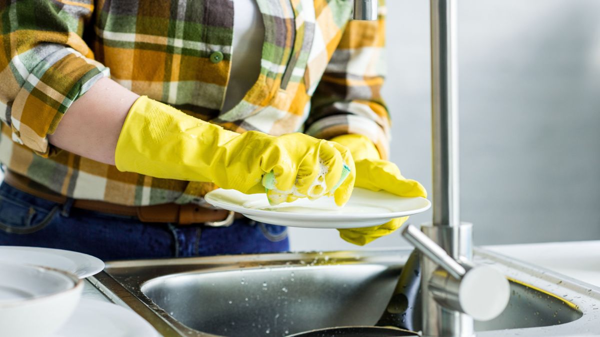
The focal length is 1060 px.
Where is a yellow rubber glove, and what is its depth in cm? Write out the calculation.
Location: (230, 155)
Opposite edges: (120, 136), (354, 176)
Size in the image = √((354 − 120)² + (176 − 136)²) = 237 px
True size ≈ 26.6 cm
Depth = focal length × true size / size in the image = 1060 × 26.6 / 237 = 119.0 cm
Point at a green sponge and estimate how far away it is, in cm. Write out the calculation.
Location: (271, 179)
Opposite edges: (262, 182), (347, 175)
Size in the image = √((347 − 262)² + (182 − 175)²) = 85 px
True size ≈ 9.4 cm
Depth = focal length × true size / size in the image = 1060 × 9.4 / 85 = 117.2 cm
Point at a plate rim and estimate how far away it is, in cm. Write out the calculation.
Location: (319, 215)
Opposite edges: (204, 197), (429, 208)
Size in the image = √((429 − 204)² + (208 − 197)²) = 225 px
True size ≈ 23.2 cm
Depth = focal length × true size / size in the image = 1060 × 23.2 / 225 = 109.3 cm
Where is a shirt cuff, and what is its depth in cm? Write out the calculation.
Location: (50, 96)
Opposite edges: (15, 142), (81, 55)
Size in the image = √((81 − 15)² + (142 − 55)²) = 109 px
True size ≈ 12.6 cm
Depth = focal length × true size / size in the image = 1060 × 12.6 / 109 = 122.5 cm
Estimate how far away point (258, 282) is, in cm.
131.2
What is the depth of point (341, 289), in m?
1.349
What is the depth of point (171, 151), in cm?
118.0
